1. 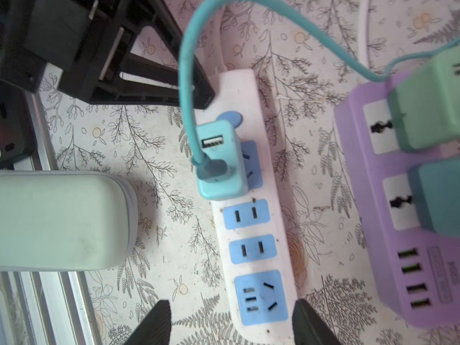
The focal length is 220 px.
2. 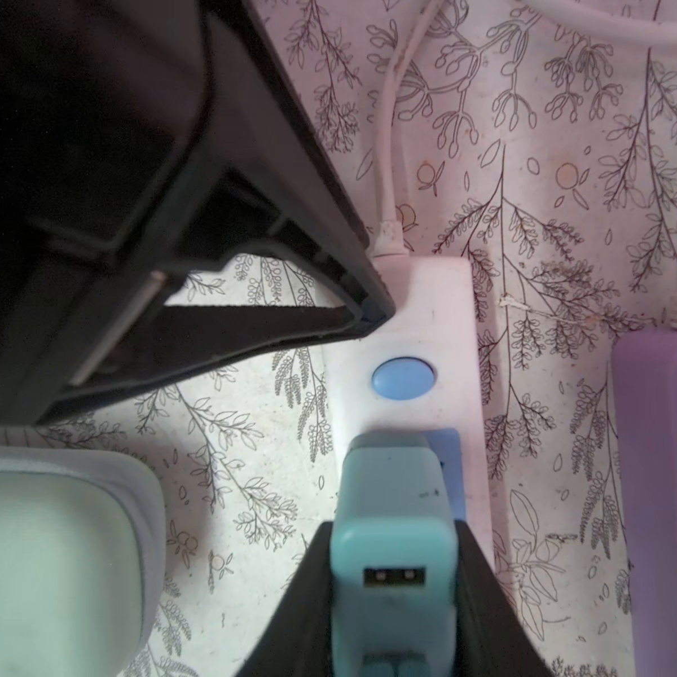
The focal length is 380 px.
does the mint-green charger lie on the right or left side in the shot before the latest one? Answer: right
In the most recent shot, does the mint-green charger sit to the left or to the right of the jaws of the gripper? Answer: left
